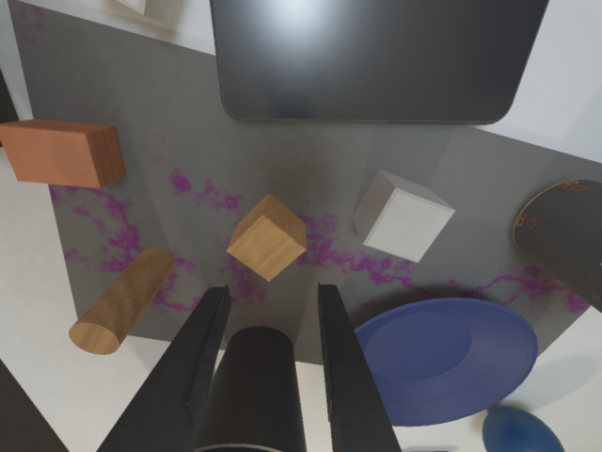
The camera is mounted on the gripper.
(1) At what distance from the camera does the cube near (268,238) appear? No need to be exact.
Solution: roughly 14 centimeters
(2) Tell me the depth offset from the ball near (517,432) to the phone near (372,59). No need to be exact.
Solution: roughly -12 centimeters
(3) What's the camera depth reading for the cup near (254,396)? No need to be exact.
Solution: roughly 16 centimeters
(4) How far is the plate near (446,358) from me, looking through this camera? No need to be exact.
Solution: roughly 22 centimeters
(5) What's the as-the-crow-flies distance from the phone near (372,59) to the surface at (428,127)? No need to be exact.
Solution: roughly 5 centimeters
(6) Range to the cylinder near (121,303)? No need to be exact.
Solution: roughly 13 centimeters
